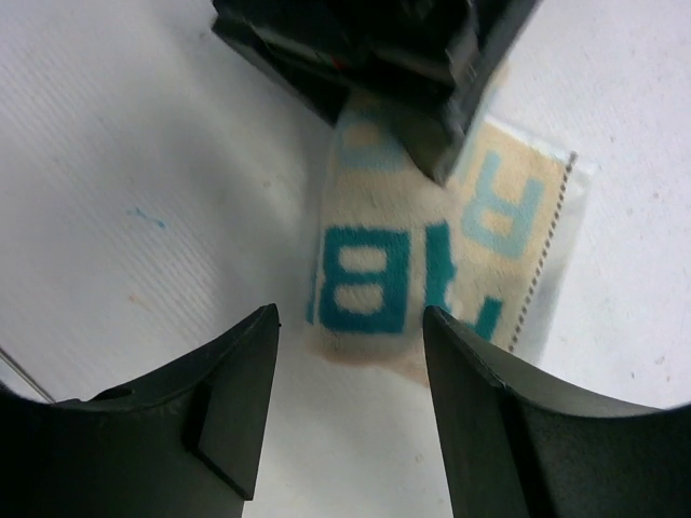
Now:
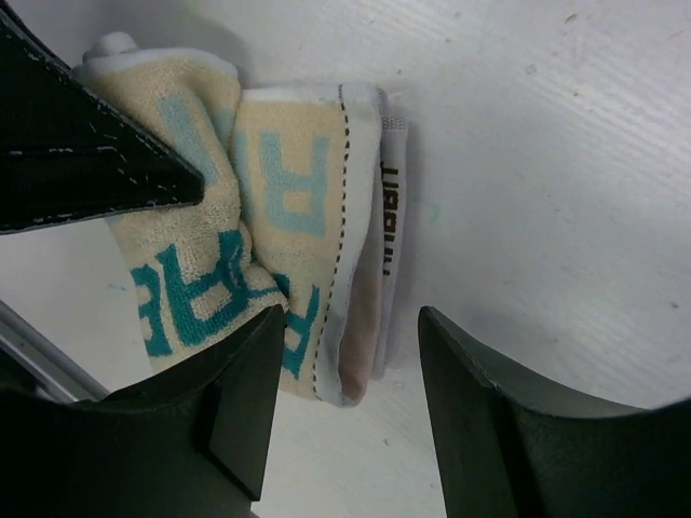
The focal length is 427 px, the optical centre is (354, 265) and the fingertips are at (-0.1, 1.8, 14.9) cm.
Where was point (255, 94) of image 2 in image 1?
[492, 120]
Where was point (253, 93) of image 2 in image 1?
[491, 119]
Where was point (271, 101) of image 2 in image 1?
[504, 133]
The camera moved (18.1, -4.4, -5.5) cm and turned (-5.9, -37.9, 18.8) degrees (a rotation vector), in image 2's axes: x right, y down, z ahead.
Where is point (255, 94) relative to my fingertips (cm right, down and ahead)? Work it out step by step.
Match in image 1: (492, 120)
Lens distortion: small
Without the rotation = (492, 120) rotated by (5.9, 37.9, -18.8) degrees = (870, -172)
Shift in x = 870 - 255 = 615 px
Pixels from centre = 870 - 354 = 516 px
Depth = (focal length * move right - pixels from centre * move ahead) / shift = (427 * 18.1 - 516 * (-5.5)) / 615 = (7728.7 - (-2838)) / 615 = 10566.7 / 615 = 17.2 cm
Right of the camera = (x - centre x) * depth / focal length = (255 - 354) * 17.2 / 427 = -4.0 cm
Down from the camera = (y - centre y) * depth / focal length = (94 - 265) * 17.2 / 427 = -6.9 cm
From the fingertips = (right, down, depth) - fingertips = (-4.0, -6.9, 17.2) - (-0.1, 1.8, 14.9) = (-3.9, -8.7, 2.3) cm
Between the fingers? no
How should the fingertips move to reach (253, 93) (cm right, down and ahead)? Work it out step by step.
Match in image 1: (491, 119)
Lens distortion: small
Without the rotation = (491, 119) rotated by (5.9, 37.9, -18.8) degrees = (867, -172)
Shift in x = 867 - 253 = 614 px
Pixels from centre = 867 - 354 = 513 px
Depth = (focal length * move right - pixels from centre * move ahead) / shift = (427 * 18.1 - 513 * (-5.5)) / 614 = (7728.7 - (-2821.5)) / 614 = 10550.2 / 614 = 17.2 cm
Right of the camera = (x - centre x) * depth / focal length = (253 - 354) * 17.2 / 427 = -4.1 cm
Down from the camera = (y - centre y) * depth / focal length = (93 - 265) * 17.2 / 427 = -6.9 cm
From the fingertips = (right, down, depth) - fingertips = (-4.1, -6.9, 17.2) - (-0.1, 1.8, 14.9) = (-4.0, -8.7, 2.3) cm
Between the fingers? no
